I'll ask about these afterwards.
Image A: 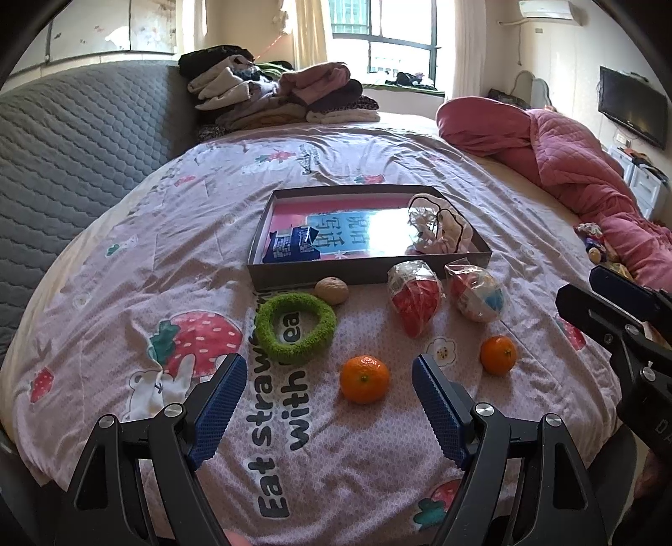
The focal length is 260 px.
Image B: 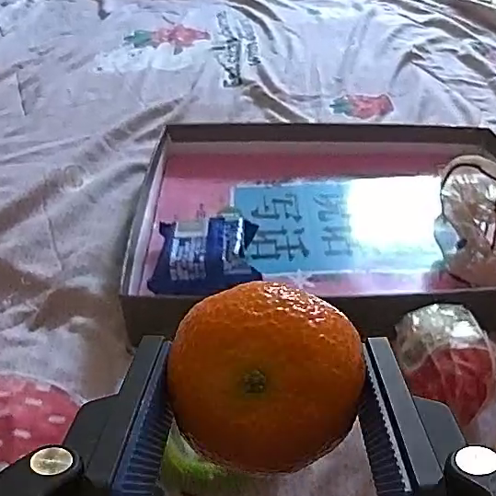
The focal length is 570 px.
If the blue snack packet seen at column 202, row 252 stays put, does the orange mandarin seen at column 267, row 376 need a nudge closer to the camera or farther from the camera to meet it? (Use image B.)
farther

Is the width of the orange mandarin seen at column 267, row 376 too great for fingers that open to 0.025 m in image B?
yes

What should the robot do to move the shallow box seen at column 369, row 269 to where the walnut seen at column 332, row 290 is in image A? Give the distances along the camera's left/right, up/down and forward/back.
left 0.040 m, down 0.023 m and back 0.027 m

